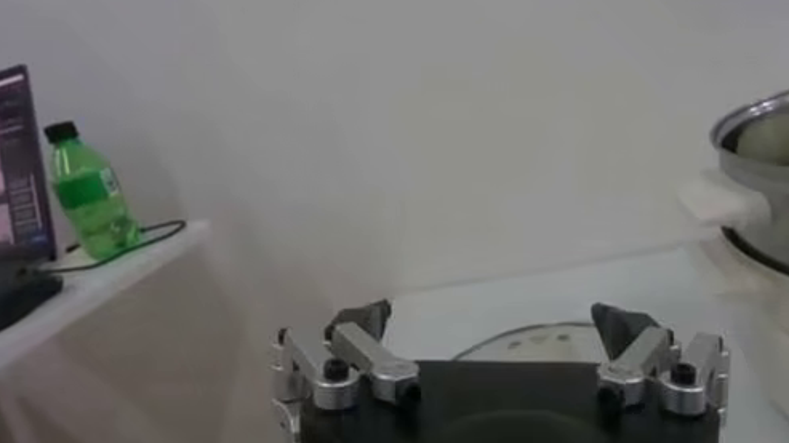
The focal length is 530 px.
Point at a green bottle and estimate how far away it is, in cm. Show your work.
Pixel: (85, 186)
Edge pixels: (54, 123), (118, 252)
Span in the image = √((118 - 54)² + (252 - 123)²) = 144 px
Physical span ≈ 16.5 cm
Depth = focal length · physical span / span in the image = 530 · 16.5 / 144 = 60.7 cm
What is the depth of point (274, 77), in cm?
75.0
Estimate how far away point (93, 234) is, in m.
0.62
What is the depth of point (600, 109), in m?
0.68
